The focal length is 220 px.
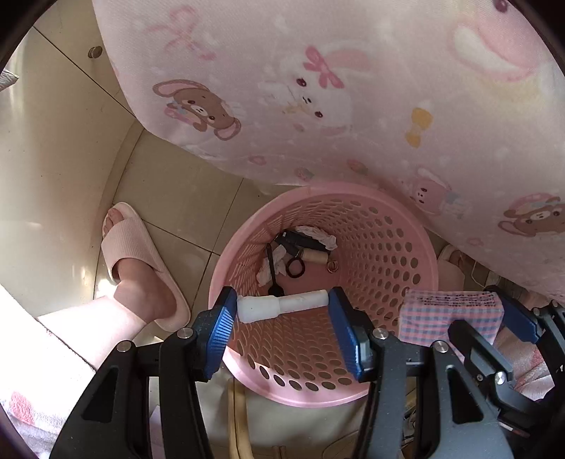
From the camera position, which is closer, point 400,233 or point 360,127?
point 360,127

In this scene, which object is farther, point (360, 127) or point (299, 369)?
point (299, 369)

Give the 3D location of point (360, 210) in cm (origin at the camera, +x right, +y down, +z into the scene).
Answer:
(8.7, -2.8, 22.6)

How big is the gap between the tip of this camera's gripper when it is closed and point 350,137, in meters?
0.113

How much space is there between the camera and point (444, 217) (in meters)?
0.158

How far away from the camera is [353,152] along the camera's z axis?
0.500ft

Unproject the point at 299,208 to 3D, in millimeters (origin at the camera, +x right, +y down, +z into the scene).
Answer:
(19, -28, 218)

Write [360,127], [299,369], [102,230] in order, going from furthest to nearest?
1. [102,230]
2. [299,369]
3. [360,127]

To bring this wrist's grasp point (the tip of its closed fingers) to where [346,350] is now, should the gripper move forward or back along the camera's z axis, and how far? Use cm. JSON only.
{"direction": "back", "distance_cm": 5.2}

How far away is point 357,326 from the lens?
8.1 cm

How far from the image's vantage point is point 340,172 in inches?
8.04

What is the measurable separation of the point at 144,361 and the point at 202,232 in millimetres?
337

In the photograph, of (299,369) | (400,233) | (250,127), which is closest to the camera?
(250,127)

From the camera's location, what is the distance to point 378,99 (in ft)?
0.270

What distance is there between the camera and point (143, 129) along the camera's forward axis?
0.346 m

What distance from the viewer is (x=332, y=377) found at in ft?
0.741

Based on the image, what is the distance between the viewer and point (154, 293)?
0.302 meters

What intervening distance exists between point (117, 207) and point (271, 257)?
0.323 metres

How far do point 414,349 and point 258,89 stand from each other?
0.162m

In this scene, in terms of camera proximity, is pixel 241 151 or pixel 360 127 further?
pixel 241 151

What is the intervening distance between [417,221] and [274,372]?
0.750 ft

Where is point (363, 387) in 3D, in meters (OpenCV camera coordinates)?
(0.097, 0.179, 0.196)

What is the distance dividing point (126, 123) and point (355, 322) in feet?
1.467

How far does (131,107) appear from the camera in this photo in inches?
4.91

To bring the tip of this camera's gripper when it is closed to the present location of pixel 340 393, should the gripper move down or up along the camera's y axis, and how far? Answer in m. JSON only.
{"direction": "down", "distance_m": 0.149}

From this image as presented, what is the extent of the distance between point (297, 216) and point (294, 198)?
3.90 inches

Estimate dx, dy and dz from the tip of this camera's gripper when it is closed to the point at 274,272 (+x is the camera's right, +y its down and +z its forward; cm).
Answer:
(-1.2, 3.1, 25.3)
